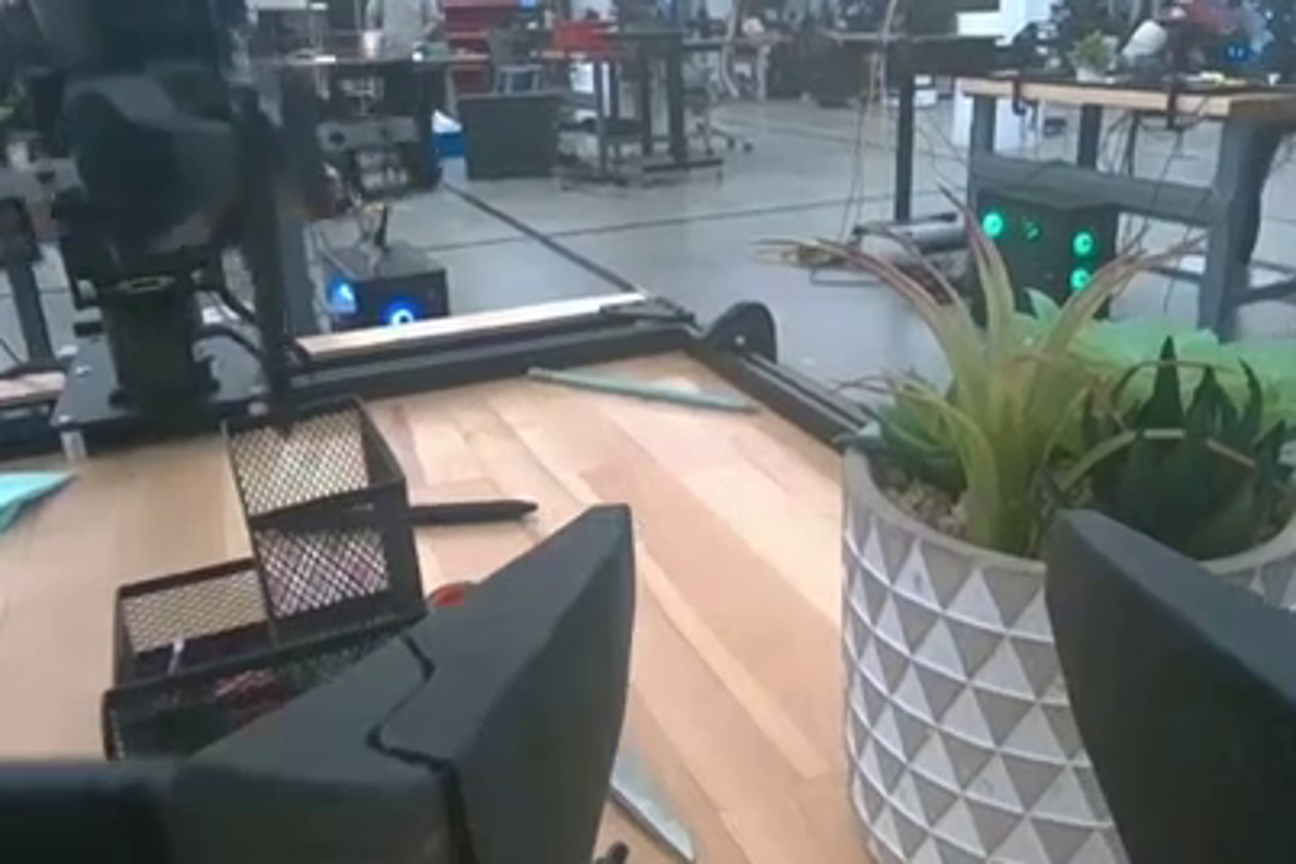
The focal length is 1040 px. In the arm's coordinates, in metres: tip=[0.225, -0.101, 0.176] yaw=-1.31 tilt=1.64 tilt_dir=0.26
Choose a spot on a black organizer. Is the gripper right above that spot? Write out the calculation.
Black organizer: pixel (185, 691)
Going straight down, the gripper lands: below the picture
Error right in the picture ≈ -0.203 m
Error up in the picture ≈ 0.205 m
Picture right, in the arm's axes = (cos(yaw), sin(yaw)) = (cos(-1.31), sin(-1.31)) = (0.258, -0.966)
Picture up, in the arm's axes = (-sin(yaw), cos(yaw)) = (0.966, 0.258)
Move = error right × picture right + error up × picture up = -0.203 × (0.258, -0.966) + 0.205 × (0.966, 0.258) = (0.146, 0.249) m
Target = tip + move = (0.225, -0.101) + (0.146, 0.249) = (0.371, 0.148) m
Length of the move = √(0.146² + 0.249²) = 0.289 m
Lined up (within 0.02 m)? 0.289 ≥ 0.02, so no
